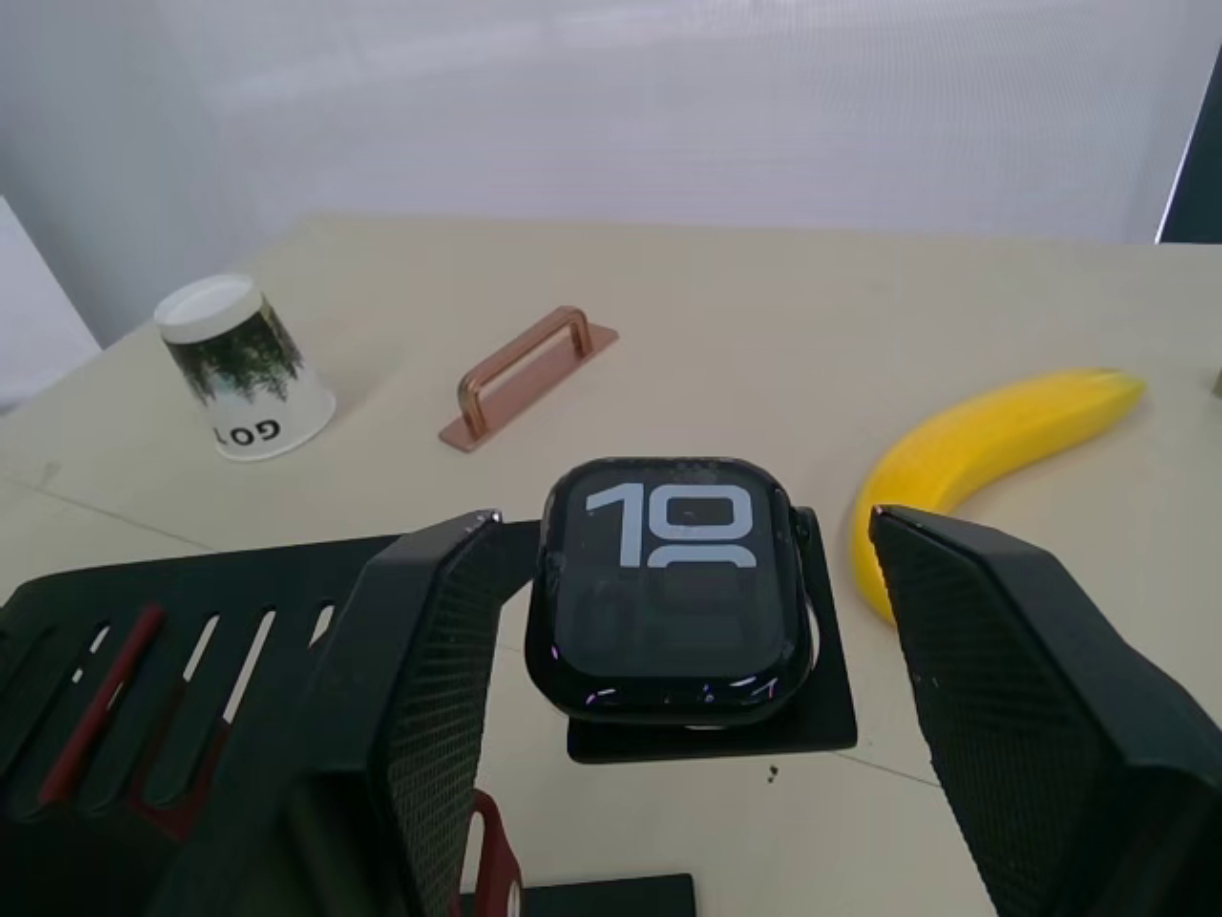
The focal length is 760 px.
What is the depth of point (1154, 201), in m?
0.593
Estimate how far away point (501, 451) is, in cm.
42.6
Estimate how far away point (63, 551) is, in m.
0.430
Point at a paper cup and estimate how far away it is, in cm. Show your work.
Location: (243, 365)
Endpoints: (202, 279), (290, 449)
Size in pixels = √((290 − 202)² + (449 − 279)²) = 191 px
Physical size ≈ 11.3 cm
Depth = focal length × physical size / size in pixels = 760 × 11.3 / 191 = 45.0 cm
